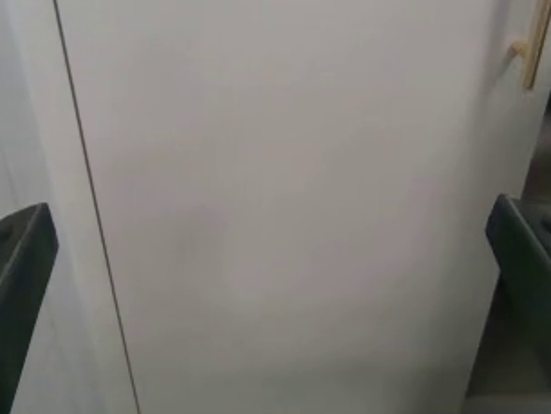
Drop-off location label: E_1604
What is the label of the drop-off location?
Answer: The drop-off location label is E_1604.
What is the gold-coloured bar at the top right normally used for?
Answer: Pulling something open or shut
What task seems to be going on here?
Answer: Possibly opening or closing a cabinet
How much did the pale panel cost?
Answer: Can't tell from the photo
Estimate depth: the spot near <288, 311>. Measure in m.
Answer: 0.606m
